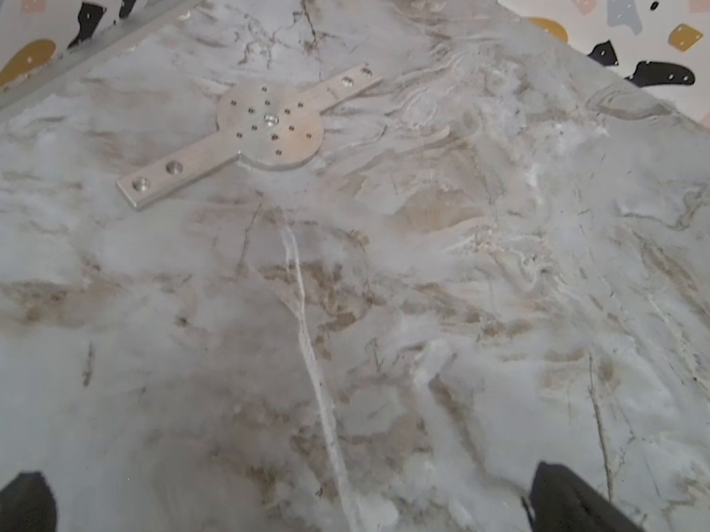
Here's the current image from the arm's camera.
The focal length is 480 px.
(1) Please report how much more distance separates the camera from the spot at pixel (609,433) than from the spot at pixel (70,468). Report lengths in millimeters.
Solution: 91 mm.
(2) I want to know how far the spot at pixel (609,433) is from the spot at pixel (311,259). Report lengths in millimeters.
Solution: 169 mm.
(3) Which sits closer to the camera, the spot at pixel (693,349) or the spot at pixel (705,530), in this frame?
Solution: The spot at pixel (705,530).
